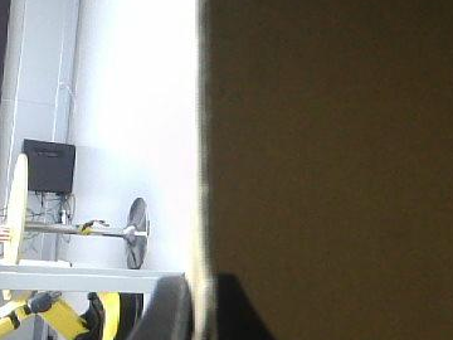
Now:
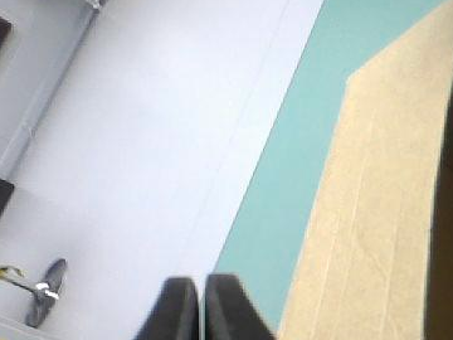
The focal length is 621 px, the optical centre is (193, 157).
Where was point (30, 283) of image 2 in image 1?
[118, 230]
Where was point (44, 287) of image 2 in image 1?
[132, 229]
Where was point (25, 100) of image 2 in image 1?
[52, 59]
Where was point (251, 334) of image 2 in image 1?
on the gripper
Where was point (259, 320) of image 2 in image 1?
on the gripper
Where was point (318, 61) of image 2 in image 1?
out of view
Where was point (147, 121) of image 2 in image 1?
[170, 36]
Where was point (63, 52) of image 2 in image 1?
out of view
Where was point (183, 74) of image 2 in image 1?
out of view
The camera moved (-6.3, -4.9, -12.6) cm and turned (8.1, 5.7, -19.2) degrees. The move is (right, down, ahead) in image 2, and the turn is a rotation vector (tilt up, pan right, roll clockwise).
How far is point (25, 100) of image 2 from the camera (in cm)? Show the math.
In image 1: (52, 59)
Lens distortion: small
Corrected for the turn = (52, 59) rotated by (-8.1, -5.7, 19.2) degrees = (16, 93)
Disparity in x = 16 - 25 = -9 px, too small to triangulate
Depth by eye ~ 656.3 cm
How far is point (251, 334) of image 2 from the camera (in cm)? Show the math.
In image 1: it moves with the camera, so can't triangulate
Depth by eye ~ 9.2 cm
